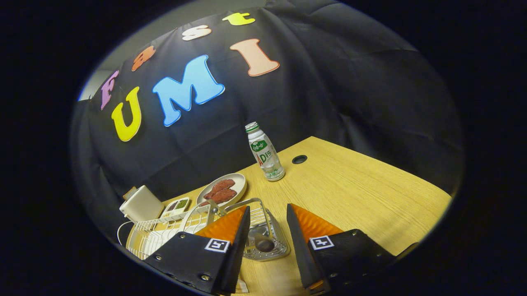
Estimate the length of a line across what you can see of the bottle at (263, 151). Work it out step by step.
Physical span ≈ 6.2 cm
Edges: (254, 156), (273, 147)
Span in the image = √((273 - 254)² + (156 - 147)²) = 21 px
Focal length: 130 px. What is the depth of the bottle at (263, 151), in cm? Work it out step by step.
Distance from the camera = focal length · physical span / span in the image = 130 · 6.2 / 21 = 38.4 cm
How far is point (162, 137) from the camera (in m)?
0.520
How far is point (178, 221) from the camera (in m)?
0.339
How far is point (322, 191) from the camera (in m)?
0.283
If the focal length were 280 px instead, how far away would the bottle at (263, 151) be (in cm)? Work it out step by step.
Distance from the camera = focal length · physical span / span in the image = 280 · 6.2 / 21 = 82.7 cm
